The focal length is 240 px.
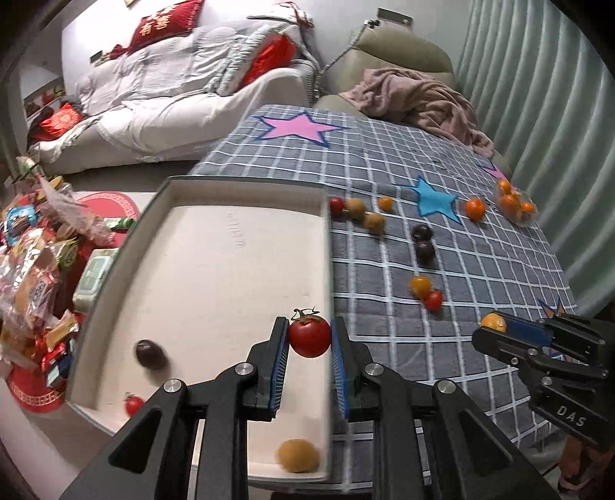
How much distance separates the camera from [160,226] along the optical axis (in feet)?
0.822

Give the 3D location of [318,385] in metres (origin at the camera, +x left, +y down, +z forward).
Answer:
(-0.007, 0.096, 0.169)

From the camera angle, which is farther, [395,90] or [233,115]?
[233,115]

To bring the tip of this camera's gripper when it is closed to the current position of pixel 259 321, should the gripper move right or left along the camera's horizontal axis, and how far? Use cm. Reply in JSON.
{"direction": "left", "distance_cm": 4.3}

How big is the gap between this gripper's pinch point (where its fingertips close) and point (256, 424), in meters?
0.095

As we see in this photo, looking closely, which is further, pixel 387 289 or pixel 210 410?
pixel 387 289

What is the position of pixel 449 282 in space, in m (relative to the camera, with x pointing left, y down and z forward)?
(-0.167, 0.024, 0.247)

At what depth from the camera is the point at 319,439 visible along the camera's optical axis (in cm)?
14.2

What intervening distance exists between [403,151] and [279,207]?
0.349 metres

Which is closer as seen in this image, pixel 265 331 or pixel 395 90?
pixel 265 331

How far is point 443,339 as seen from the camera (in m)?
0.202

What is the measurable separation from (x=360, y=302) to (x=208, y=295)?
0.472 feet

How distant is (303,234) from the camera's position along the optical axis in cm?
26.5

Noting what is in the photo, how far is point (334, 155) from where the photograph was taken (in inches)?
15.72

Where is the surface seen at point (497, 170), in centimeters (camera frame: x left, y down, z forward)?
(-58.0, -28.5, 52.3)

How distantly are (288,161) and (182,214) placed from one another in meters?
0.197

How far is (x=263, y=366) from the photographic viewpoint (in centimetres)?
8.3

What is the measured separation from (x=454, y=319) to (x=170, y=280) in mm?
300

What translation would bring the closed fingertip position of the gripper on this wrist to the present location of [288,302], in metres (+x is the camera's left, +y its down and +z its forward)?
(0.019, 0.001, 0.081)

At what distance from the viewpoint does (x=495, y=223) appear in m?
0.343

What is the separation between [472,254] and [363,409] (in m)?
0.313

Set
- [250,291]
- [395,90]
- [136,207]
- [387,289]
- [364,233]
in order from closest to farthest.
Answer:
[250,291], [387,289], [364,233], [136,207], [395,90]

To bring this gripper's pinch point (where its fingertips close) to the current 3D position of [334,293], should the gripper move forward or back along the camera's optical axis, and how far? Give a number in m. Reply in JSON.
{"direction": "forward", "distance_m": 0.094}

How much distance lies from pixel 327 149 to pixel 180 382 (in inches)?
17.33

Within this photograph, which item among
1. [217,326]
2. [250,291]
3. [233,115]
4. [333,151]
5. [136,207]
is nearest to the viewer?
[217,326]

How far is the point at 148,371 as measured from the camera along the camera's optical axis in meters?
0.151

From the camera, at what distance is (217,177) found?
272 mm
